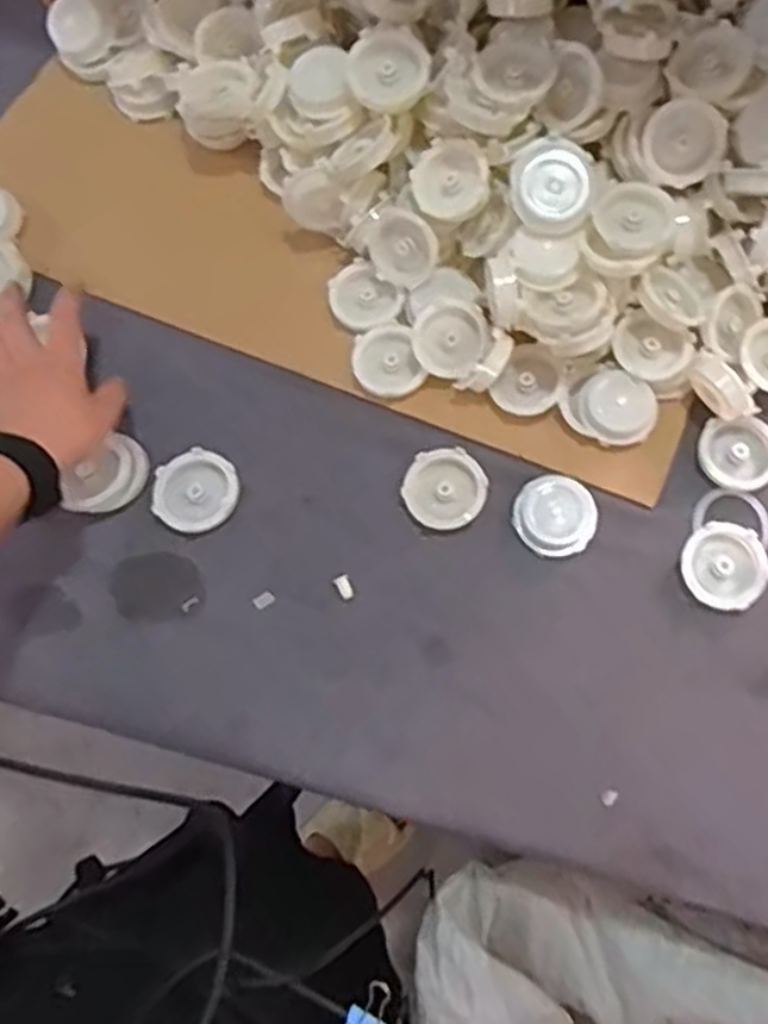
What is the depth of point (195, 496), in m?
0.601
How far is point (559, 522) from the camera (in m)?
0.585
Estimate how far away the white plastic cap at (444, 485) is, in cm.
60.9
